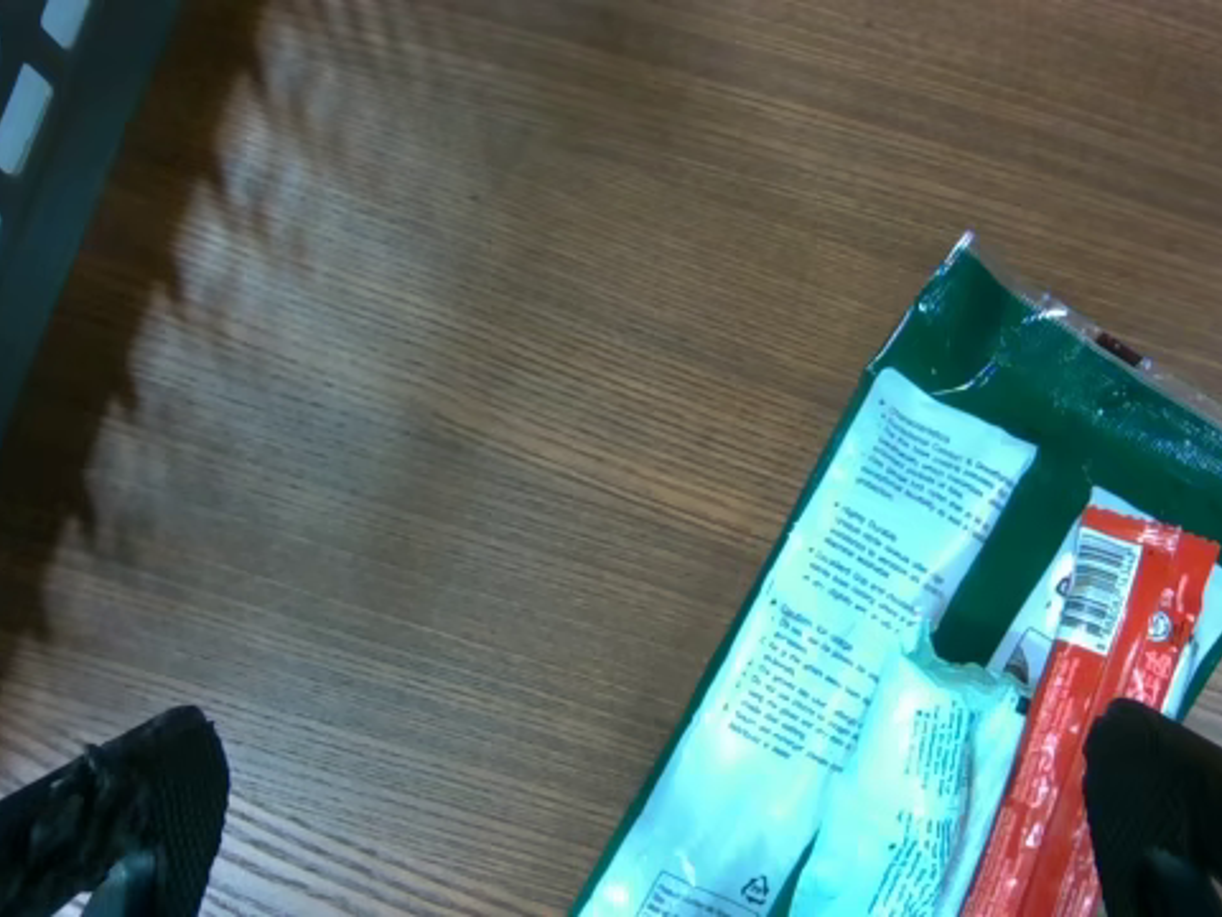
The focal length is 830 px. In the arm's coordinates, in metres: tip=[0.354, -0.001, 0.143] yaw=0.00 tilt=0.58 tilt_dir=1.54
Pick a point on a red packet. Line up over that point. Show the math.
Red packet: at (1144, 564)
Where the gripper would land: (641, 634)
Offset right in the picture ≈ 0.147 m
Offset up in the picture ≈ 0.022 m
Picture right, in the arm's axes = (cos(yaw), sin(yaw)) = (cos(0.00), sin(0.00)) = (1.000, 0.000)
Picture up, in the arm's axes = (-sin(yaw), cos(yaw)) = (0.000, 1.000)
Move = offset right × picture right + offset up × picture up = 0.147 × (1.000, 0.000) + 0.022 × (0.000, 1.000) = (0.147, 0.022) m
New position = tip + move = (0.354, -0.001) + (0.147, 0.022) = (0.501, 0.021) m
Distance to move = √(0.147² + 0.022²) = 0.149 m
Lined up already (within 0.02 m)? 0.149 ≥ 0.02, so no
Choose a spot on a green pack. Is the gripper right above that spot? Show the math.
Green pack: at (1014, 421)
Where the gripper would land: (641, 634)
Offset right in the picture ≈ 0.112 m
Offset up in the picture ≈ 0.065 m
Picture right, in the arm's axes = (cos(yaw), sin(yaw)) = (cos(0.00), sin(0.00)) = (1.000, 0.000)
Picture up, in the arm's axes = (-sin(yaw), cos(yaw)) = (0.000, 1.000)
Move = offset right × picture right + offset up × picture up = 0.112 × (1.000, 0.000) + 0.065 × (0.000, 1.000) = (0.112, 0.065) m
New position = tip + move = (0.354, -0.001) + (0.112, 0.065) = (0.466, 0.064) m
Distance to move = √(0.112² + 0.065²) = 0.129 m
Lined up (within 0.02 m)? 0.129 ≥ 0.02, so no
